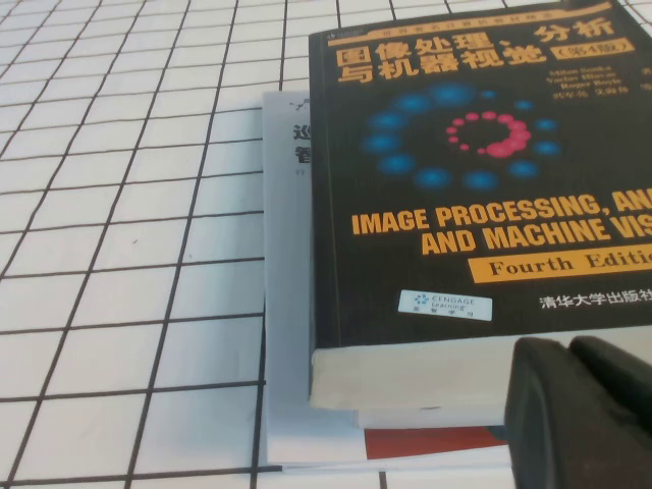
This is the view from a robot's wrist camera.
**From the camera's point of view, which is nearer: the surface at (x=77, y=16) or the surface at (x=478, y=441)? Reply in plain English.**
In the comparison between the surface at (x=77, y=16) and the surface at (x=478, y=441), the closer to the camera is the surface at (x=478, y=441).

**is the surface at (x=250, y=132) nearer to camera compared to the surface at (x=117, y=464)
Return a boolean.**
False

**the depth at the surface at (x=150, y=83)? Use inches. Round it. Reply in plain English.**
The surface at (x=150, y=83) sits 21 inches from the camera.

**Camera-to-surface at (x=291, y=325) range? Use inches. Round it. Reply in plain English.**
The surface at (x=291, y=325) is at a depth of 11 inches.

